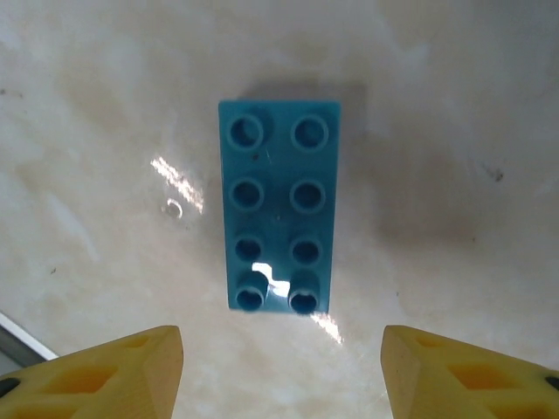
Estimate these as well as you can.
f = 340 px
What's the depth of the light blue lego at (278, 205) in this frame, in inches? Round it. Looks like 4 in.
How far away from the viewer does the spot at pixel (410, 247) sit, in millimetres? Depth: 117 mm.
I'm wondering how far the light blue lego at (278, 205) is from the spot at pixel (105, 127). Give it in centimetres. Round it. The distance is about 7 cm.
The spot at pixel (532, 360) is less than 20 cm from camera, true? yes
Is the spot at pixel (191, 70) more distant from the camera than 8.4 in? no
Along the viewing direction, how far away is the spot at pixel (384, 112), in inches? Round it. The spot at pixel (384, 112) sits about 4 in away.
